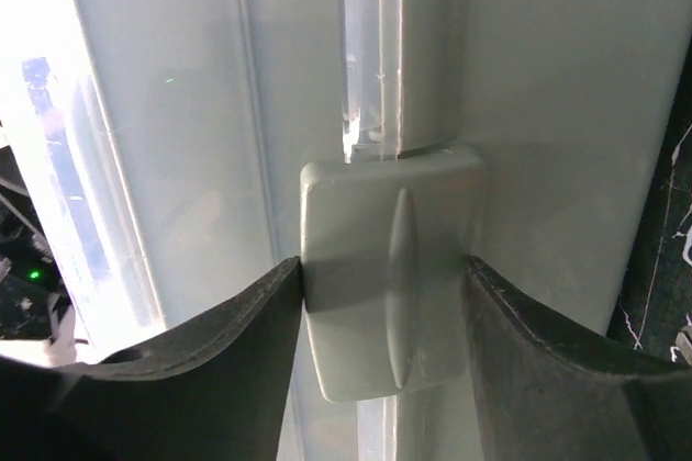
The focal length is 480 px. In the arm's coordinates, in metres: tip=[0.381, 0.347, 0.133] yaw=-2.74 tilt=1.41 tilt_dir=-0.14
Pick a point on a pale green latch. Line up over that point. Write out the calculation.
Pale green latch: pixel (391, 269)
Going straight down, the gripper lands at: (691, 228)
Gap right in the picture ~ 0.010 m, ignoring height (the point only appears left of the landing spot because of the viewpoint)
Gap up in the picture ~ 0.000 m
Picture right, in the arm's axes = (cos(yaw), sin(yaw)) = (cos(-2.74), sin(-2.74)) = (-0.920, -0.391)
Picture up, in the arm's axes = (-sin(yaw), cos(yaw)) = (0.391, -0.920)
Move = gap right * picture right + gap up * picture up = 0.010 * (-0.920, -0.391) + 0.000 * (0.391, -0.920) = (-0.009, -0.004) m
New position = tip + move = (0.381, 0.347) + (-0.009, -0.004) = (0.372, 0.343) m
Distance to move = sqrt((-0.009)**2 + (-0.004)**2) = 0.010 m
Lined up already (within 0.02 m)? 0.010 < 0.02, so yes
